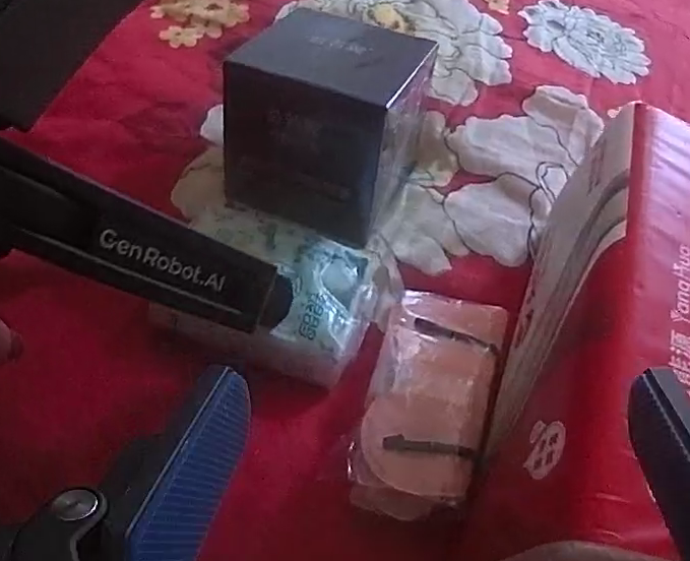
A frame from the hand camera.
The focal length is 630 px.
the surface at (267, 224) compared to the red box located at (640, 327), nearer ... red box located at (640, 327)
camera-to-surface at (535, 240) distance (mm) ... 275
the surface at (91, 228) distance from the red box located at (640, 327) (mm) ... 135
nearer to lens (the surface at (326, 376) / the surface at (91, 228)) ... surface at (91, 228)
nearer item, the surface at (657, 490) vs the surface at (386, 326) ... surface at (657, 490)
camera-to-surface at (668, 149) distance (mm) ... 200
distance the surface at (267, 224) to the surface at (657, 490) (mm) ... 189
